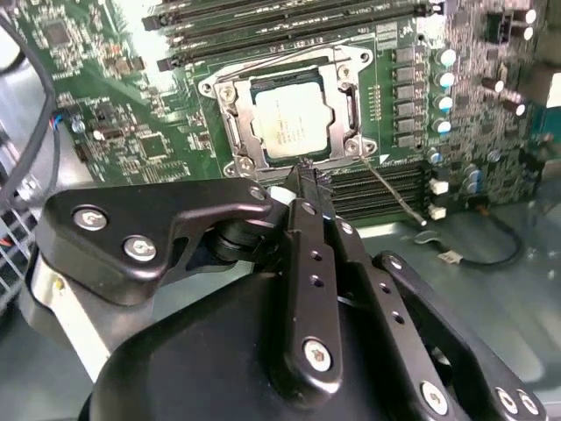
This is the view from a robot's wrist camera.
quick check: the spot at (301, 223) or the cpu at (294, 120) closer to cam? It looks like the spot at (301, 223) is nearer.
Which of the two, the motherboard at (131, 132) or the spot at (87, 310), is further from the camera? I think the motherboard at (131, 132).
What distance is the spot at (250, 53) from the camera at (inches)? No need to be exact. Close to 8 in.
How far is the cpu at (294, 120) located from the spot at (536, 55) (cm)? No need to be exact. ~14 cm
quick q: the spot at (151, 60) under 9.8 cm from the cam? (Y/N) N
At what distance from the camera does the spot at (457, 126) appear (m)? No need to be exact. Its depth is about 0.22 m.
